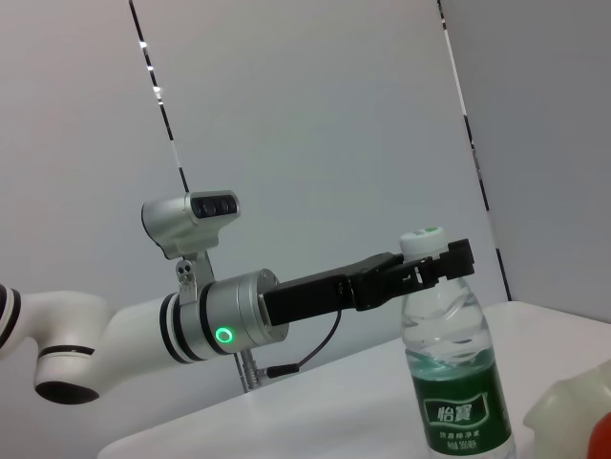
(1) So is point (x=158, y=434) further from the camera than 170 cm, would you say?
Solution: No.
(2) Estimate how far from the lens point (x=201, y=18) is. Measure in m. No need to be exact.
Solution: The camera is 0.75 m from point (x=201, y=18).
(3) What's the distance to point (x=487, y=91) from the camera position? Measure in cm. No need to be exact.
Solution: 77 cm.
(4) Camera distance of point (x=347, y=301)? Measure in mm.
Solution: 417 mm or so.
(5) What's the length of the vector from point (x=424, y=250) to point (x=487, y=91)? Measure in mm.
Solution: Looks like 442 mm.
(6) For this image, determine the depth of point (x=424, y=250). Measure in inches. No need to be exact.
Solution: Maybe 16 in.
